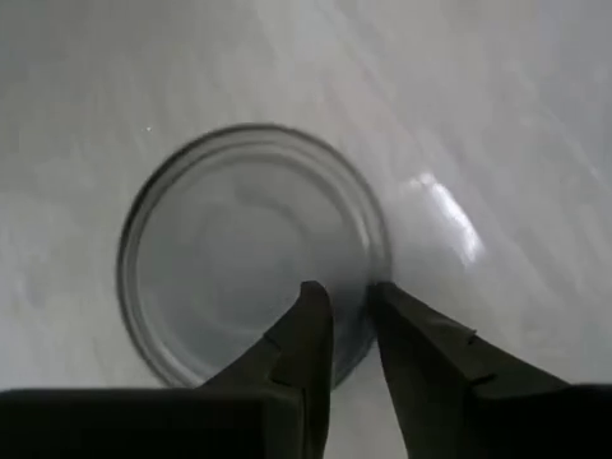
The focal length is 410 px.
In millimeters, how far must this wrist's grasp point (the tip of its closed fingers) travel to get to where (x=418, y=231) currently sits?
50

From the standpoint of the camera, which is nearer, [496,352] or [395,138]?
[496,352]

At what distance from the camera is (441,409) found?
0.064 meters

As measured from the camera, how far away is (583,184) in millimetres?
135

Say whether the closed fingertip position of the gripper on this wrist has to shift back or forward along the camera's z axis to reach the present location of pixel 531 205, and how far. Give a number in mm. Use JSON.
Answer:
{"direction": "forward", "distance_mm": 30}

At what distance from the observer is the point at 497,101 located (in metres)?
0.146

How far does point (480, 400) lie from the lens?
0.175 ft

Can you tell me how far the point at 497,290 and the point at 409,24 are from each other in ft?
0.340

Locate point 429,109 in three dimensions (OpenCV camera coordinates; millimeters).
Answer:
(46, -44, 151)

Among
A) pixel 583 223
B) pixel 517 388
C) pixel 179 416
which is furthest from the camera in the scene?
pixel 583 223

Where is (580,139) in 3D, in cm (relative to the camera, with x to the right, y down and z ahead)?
(9.4, -3.1, 13.7)

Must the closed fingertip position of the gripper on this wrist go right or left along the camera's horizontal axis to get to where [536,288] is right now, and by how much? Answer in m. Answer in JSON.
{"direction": "right", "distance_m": 0.062}

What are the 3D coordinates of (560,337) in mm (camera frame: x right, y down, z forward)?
(83, 35, 130)

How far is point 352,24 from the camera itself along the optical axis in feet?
0.524

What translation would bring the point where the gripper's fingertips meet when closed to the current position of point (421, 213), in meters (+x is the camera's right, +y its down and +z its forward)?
(0.027, -0.025, 0.039)

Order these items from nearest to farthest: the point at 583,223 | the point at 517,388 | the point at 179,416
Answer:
the point at 179,416 < the point at 517,388 < the point at 583,223

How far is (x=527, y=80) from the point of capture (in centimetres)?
14.4

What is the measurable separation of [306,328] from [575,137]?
4.75 inches

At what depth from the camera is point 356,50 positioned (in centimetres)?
15.8

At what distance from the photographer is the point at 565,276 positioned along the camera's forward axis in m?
0.133

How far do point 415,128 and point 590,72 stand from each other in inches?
2.46

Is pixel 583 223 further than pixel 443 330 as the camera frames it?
Yes

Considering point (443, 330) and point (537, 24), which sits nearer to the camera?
point (443, 330)

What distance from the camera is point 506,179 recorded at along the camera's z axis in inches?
5.57

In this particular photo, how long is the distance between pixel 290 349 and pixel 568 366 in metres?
0.108

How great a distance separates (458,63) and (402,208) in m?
0.058
